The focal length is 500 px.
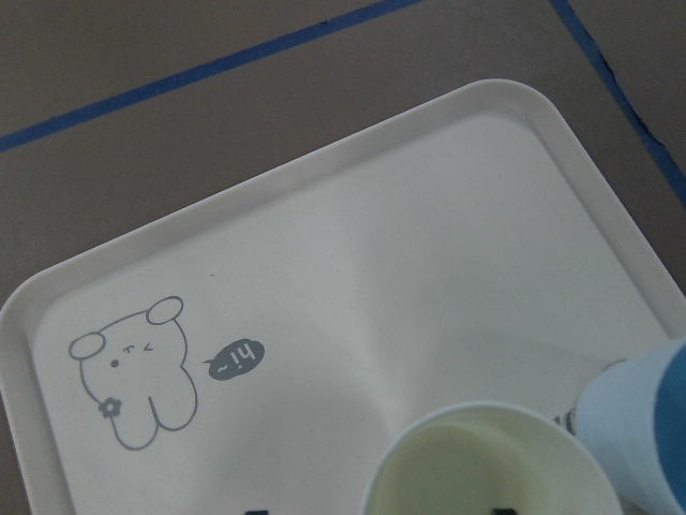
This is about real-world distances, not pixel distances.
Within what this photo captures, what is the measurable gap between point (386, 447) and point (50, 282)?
185 millimetres

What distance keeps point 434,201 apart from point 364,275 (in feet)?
0.178

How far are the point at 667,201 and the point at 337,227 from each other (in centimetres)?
17.2

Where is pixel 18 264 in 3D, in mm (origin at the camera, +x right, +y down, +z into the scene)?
(-172, 2, 263)

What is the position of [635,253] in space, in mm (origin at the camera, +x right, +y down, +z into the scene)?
(144, -3, 245)

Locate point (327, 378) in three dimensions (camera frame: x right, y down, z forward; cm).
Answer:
(-0.8, 5.6, 23.9)

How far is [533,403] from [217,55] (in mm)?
256

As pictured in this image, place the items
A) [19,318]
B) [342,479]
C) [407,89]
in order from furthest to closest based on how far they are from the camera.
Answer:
[407,89], [19,318], [342,479]

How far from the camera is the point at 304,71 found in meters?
0.289

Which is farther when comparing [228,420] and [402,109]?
[402,109]

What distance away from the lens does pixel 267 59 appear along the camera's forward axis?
0.292 meters

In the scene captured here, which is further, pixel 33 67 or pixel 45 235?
pixel 33 67

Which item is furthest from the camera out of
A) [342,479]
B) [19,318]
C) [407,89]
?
[407,89]

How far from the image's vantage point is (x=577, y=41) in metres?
0.287

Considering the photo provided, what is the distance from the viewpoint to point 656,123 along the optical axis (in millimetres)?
271

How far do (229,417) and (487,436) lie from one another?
118 millimetres

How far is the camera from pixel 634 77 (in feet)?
0.917

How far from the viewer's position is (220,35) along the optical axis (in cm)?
29.8

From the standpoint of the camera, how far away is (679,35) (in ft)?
0.939

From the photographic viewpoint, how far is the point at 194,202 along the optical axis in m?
0.269

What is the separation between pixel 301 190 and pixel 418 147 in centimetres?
6.8

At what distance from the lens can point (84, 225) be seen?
0.267 metres
